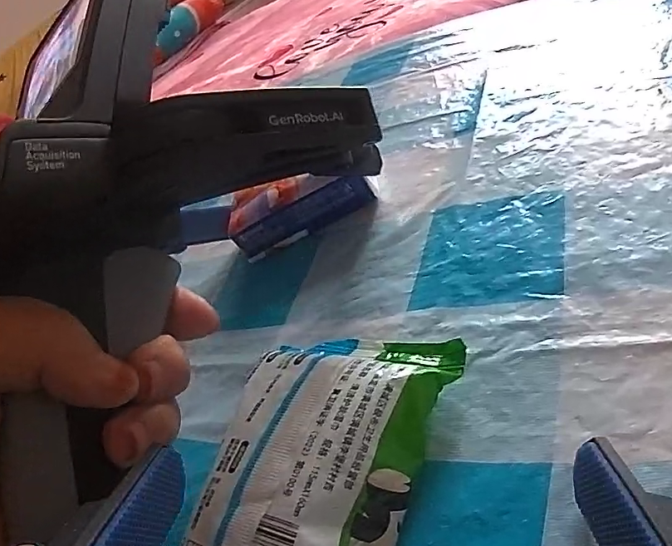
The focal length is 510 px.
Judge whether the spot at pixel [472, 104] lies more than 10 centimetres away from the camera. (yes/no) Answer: Yes
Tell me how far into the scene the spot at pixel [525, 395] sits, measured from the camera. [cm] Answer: About 13.6 centimetres
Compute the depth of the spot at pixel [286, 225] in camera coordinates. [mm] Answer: About 242 millimetres
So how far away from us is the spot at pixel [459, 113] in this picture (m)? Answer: About 0.266 metres
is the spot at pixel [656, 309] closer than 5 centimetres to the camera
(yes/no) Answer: No
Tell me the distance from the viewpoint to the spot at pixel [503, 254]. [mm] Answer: About 178 millimetres
